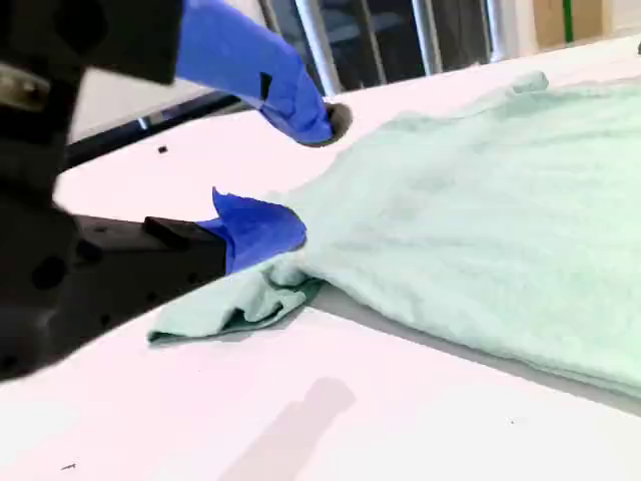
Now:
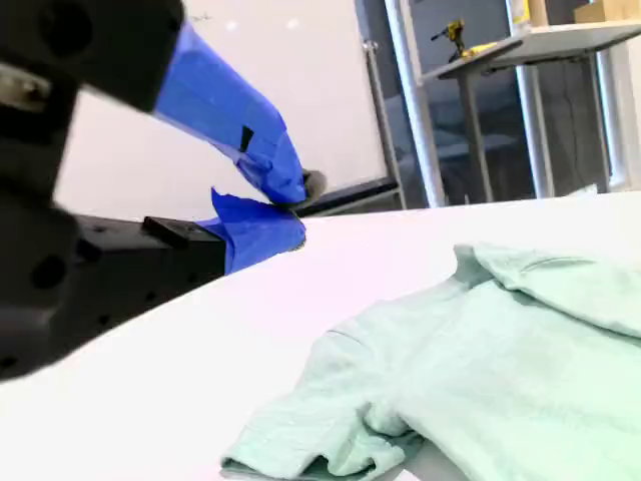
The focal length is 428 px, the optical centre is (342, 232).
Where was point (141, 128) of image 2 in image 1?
out of view
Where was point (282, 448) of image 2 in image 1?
[203, 312]
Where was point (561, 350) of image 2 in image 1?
[425, 201]
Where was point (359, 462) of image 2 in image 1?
[269, 307]
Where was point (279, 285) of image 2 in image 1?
[179, 191]
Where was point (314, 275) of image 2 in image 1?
[214, 177]
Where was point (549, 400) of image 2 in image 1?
[412, 236]
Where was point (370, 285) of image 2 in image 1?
[270, 178]
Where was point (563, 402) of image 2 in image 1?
[421, 235]
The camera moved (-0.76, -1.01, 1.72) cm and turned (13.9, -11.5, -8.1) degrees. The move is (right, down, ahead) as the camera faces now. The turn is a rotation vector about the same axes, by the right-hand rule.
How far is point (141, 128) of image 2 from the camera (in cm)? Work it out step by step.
Same point in image 1: out of view, so can't triangulate
Depth ≈ 66.5 cm
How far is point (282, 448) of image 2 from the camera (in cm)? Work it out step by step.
Same point in image 1: (203, 312)
Lens distortion: too large to triangulate
Depth ≈ 14.5 cm
